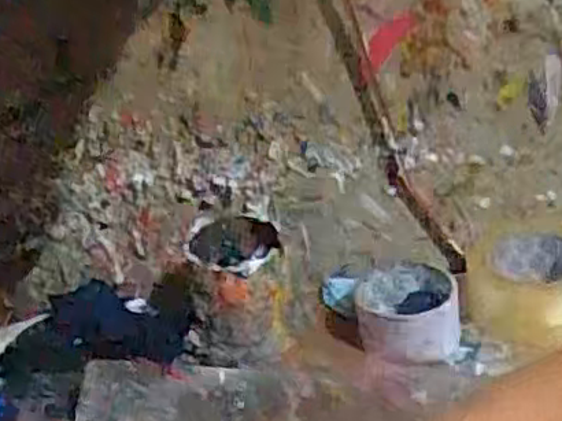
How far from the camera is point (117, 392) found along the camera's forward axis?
0.68 m

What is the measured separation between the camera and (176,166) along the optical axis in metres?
0.77

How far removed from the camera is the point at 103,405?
26.53 inches

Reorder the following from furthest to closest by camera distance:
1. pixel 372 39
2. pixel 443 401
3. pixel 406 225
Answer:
pixel 406 225
pixel 372 39
pixel 443 401

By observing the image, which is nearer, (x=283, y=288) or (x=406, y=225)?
(x=283, y=288)

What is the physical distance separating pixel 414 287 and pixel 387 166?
110 mm

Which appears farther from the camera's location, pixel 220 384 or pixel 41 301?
pixel 41 301

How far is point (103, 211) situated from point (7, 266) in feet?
0.37

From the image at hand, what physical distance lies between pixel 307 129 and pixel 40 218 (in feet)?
0.86

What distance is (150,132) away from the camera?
754 millimetres

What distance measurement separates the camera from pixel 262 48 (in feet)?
2.42

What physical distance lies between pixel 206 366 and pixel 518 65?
1.177ft

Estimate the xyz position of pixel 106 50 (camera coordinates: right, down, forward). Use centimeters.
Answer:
(-14.2, -13.0, 71.4)

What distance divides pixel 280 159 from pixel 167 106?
0.351ft

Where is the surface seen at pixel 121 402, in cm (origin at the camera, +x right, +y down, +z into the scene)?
(-12.4, 15.0, 67.6)

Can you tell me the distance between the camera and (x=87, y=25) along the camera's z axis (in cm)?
69.4

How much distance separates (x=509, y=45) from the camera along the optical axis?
2.340 feet

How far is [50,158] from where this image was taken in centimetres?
77.3

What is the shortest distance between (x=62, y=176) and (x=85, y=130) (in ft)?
0.17

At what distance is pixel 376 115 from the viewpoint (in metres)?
0.75

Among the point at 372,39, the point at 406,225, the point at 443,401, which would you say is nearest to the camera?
the point at 443,401

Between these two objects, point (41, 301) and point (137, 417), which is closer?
point (137, 417)

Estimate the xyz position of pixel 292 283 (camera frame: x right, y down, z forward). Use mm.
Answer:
(10, 60, 708)
